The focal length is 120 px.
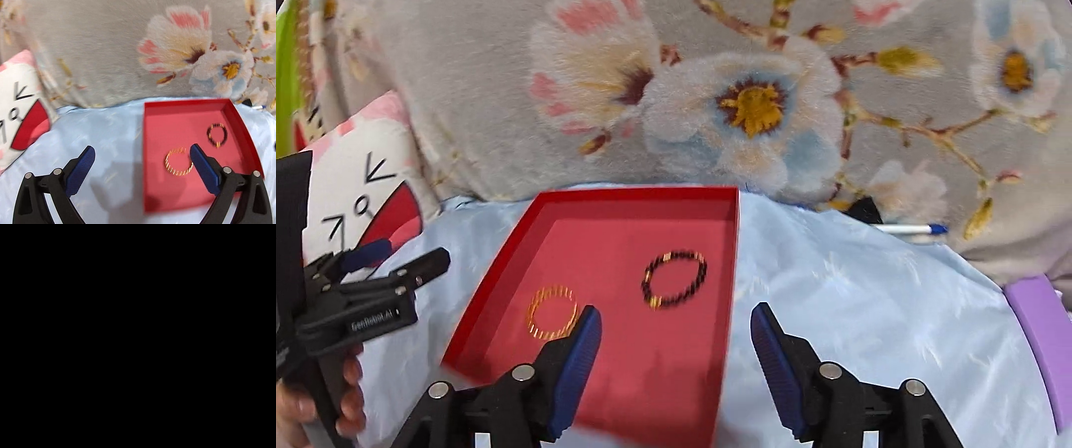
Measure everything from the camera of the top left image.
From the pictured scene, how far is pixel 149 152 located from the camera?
25.1 centimetres

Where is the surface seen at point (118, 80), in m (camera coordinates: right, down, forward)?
(-0.055, -0.089, 0.330)

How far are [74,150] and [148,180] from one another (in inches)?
7.39

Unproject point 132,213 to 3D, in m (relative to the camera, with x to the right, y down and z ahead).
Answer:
(-0.011, 0.182, 0.159)

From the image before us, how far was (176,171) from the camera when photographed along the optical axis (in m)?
0.212

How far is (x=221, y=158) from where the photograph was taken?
209mm

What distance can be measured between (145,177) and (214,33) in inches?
13.24

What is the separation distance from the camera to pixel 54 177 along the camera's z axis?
0.058m

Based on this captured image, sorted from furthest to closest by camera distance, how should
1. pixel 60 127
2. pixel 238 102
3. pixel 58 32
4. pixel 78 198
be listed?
pixel 238 102 > pixel 60 127 > pixel 58 32 > pixel 78 198

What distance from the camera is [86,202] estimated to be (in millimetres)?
172

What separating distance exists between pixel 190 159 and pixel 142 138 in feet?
0.405

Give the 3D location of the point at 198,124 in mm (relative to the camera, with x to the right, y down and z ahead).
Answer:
(154, 34, 283)

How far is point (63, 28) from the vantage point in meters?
0.206

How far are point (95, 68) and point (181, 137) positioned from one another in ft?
0.932

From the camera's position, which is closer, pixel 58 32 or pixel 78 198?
pixel 78 198

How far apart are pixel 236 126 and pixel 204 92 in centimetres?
14.8

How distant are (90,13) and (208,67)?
1.056 ft

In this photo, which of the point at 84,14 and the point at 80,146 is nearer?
the point at 84,14

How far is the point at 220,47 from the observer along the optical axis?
0.215 metres

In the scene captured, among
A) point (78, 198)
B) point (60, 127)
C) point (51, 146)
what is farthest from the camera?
point (60, 127)

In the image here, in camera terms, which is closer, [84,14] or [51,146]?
[84,14]

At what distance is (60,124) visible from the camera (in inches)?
12.58

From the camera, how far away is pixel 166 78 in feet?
1.026
